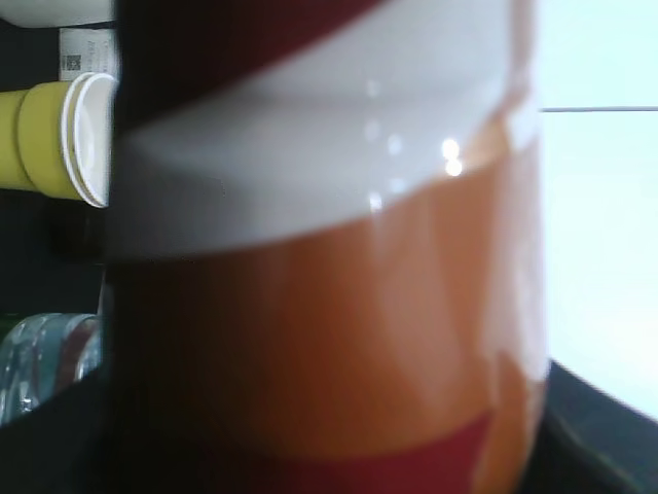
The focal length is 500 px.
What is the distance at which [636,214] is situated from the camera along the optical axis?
40.4 cm

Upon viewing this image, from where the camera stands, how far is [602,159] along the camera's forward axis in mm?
398

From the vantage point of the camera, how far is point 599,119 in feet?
1.30

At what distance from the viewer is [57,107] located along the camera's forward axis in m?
0.21

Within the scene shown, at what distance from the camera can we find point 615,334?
1.332 feet

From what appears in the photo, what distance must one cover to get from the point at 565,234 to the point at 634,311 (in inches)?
3.37

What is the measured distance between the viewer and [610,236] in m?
0.40

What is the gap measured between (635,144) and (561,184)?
67 mm

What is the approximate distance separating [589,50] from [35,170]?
1.253 feet

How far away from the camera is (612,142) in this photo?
39.8cm

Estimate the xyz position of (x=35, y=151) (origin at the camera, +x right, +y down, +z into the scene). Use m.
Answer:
(-0.121, -0.031, 0.208)

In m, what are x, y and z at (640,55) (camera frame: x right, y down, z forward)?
(0.236, -0.133, 0.389)

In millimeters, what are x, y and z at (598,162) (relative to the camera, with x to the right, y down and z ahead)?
(209, -52, 398)

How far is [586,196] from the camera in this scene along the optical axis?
399 millimetres

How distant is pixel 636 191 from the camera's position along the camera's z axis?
403 millimetres
